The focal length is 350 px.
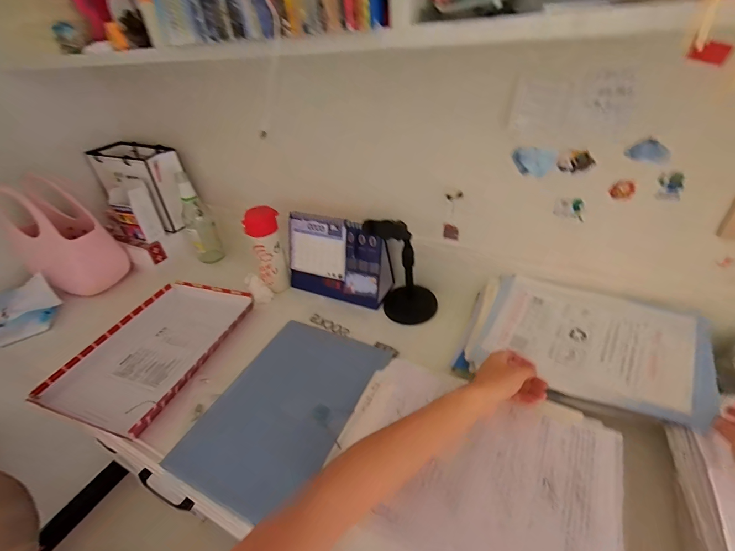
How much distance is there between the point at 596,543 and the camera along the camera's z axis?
0.35 m

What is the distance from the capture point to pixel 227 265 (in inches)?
38.40

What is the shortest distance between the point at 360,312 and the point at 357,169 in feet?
1.55

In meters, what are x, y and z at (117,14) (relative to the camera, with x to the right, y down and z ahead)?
(-0.389, -0.407, 0.551)

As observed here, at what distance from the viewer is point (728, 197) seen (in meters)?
0.47

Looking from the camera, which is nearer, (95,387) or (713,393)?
(713,393)

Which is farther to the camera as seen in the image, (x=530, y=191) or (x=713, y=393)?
(x=530, y=191)

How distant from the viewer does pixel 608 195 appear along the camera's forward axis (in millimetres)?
535

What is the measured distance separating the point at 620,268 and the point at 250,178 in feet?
2.50

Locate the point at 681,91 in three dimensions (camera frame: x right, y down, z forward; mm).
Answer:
(393, -230, 442)

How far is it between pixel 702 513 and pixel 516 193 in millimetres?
456

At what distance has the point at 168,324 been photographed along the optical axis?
75.7 centimetres

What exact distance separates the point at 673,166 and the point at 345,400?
58.3cm

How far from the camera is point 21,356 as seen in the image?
2.566 feet

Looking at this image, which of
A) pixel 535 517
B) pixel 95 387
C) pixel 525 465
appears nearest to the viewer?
pixel 535 517

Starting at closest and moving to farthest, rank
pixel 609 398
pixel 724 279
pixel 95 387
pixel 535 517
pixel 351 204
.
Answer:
pixel 535 517 < pixel 609 398 < pixel 724 279 < pixel 95 387 < pixel 351 204

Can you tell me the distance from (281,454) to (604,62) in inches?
27.52

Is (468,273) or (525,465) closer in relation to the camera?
(525,465)

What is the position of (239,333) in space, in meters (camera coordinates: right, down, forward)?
(-0.263, 0.118, 0.726)

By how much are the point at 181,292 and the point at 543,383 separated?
2.431 ft

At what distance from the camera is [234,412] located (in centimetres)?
54.6

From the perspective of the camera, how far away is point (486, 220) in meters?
0.64

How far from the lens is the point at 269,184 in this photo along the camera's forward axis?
0.90 m
